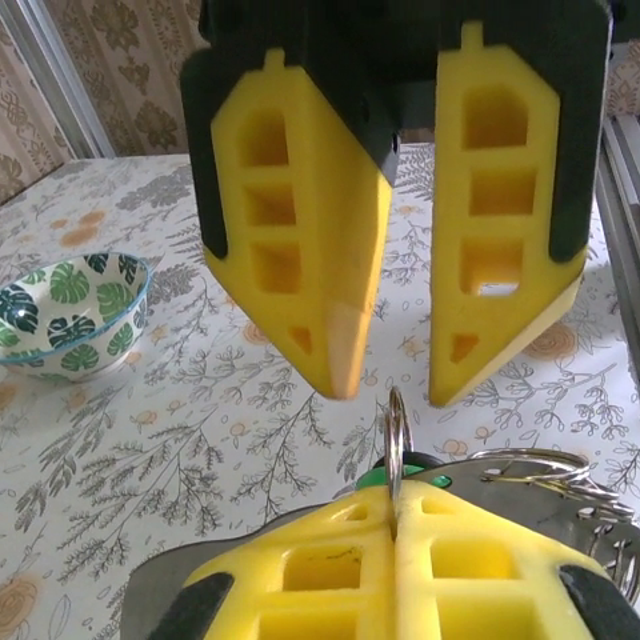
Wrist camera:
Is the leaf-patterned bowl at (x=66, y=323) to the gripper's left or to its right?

Left.

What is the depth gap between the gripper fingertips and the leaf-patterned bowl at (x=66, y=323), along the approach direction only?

0.293 metres.

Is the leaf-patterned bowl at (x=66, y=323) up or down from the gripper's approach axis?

Down.

